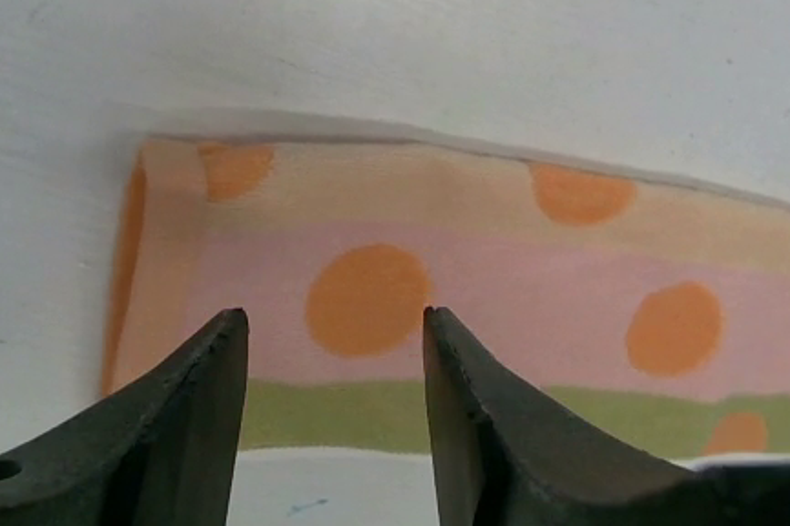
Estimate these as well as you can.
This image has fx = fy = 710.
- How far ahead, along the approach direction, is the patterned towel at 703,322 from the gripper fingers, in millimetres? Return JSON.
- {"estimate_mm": 84}
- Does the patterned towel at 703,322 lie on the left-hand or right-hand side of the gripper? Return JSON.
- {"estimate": "right"}
